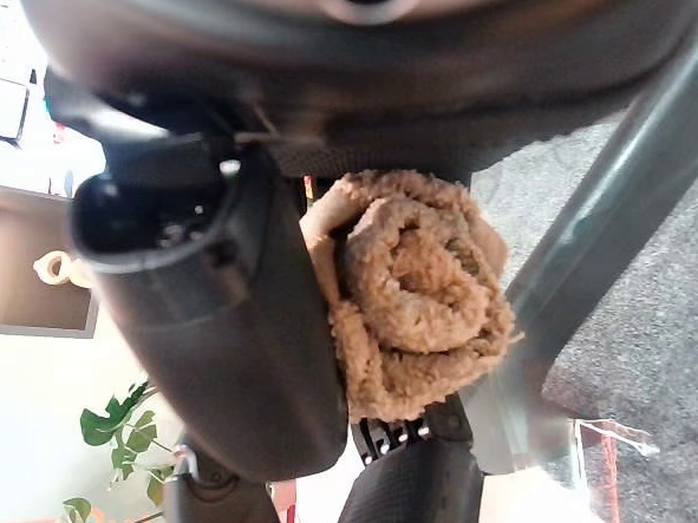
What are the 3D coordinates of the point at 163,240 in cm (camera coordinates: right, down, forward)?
(-2.9, -0.3, 5.7)

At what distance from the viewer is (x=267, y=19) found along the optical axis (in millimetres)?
46

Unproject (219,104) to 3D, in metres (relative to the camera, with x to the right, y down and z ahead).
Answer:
(-0.021, -0.025, 0.058)

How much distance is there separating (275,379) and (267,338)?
0.011 m

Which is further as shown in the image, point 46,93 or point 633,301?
point 633,301

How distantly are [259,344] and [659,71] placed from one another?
0.262 ft

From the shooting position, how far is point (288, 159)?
2.85 inches

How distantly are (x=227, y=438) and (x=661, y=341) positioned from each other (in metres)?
0.642

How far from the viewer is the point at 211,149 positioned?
59mm

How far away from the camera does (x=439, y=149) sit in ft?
0.233

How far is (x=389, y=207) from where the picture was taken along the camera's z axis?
0.259 feet

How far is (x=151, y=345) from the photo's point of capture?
0.211 ft

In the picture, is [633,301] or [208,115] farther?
[633,301]

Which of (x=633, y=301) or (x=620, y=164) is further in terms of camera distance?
(x=633, y=301)

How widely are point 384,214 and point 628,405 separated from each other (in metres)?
0.645

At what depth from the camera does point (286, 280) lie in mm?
70

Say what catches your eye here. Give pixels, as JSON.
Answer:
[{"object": "cloth", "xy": [417, 289]}]

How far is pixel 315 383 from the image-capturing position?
0.265 feet
